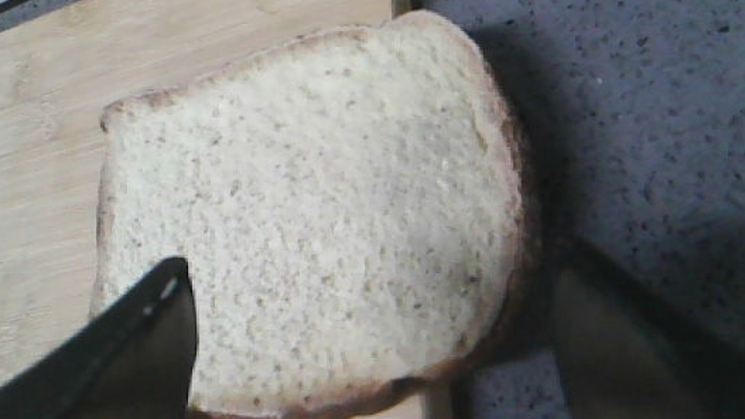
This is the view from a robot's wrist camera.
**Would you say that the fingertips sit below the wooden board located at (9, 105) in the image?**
yes

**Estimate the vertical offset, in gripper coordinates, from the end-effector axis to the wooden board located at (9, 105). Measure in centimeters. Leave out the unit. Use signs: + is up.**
-3.2

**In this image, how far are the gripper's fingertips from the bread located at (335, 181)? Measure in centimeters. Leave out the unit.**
7.5

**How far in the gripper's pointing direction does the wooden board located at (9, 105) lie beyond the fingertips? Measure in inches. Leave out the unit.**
7.1

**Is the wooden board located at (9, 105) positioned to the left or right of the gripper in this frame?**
left

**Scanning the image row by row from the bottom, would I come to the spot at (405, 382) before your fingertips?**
yes

